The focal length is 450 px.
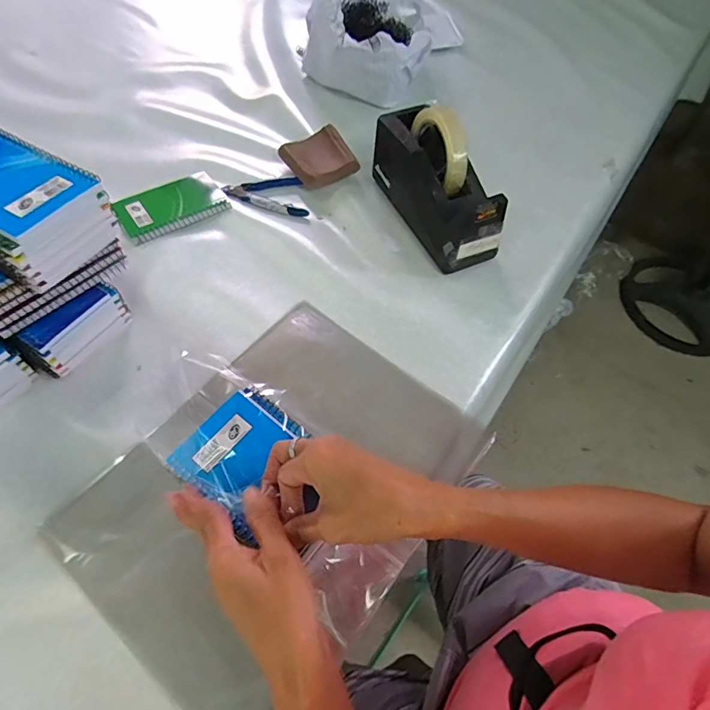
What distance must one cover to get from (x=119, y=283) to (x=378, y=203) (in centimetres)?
33.9

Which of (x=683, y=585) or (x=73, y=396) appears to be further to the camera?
(x=73, y=396)

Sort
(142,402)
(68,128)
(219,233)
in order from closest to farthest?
1. (142,402)
2. (219,233)
3. (68,128)

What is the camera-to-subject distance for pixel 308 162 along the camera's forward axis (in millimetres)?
610

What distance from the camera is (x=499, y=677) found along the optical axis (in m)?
0.382

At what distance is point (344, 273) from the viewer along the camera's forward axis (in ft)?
1.772

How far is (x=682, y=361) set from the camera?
1.568 m

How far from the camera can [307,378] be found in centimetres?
47.3

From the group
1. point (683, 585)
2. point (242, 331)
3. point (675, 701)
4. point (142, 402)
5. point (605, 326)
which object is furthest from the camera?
point (605, 326)

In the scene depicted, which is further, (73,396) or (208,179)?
(208,179)

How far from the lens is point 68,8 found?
84.1cm

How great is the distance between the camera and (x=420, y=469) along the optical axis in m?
0.433

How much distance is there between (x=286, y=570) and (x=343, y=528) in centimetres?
4.3

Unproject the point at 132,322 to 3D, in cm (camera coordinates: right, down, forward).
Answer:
(-24.3, -3.5, 49.4)

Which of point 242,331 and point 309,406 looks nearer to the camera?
point 309,406

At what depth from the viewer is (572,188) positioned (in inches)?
25.13

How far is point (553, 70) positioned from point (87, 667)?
3.265ft

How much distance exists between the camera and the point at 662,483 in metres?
1.348

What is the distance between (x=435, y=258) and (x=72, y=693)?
1.721 ft

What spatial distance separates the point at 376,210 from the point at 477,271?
160 millimetres

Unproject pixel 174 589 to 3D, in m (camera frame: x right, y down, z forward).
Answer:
(-0.144, 0.186, 0.360)

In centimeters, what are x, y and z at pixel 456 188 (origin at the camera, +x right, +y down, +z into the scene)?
(11.6, -19.0, 51.8)

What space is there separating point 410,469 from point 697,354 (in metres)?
1.644
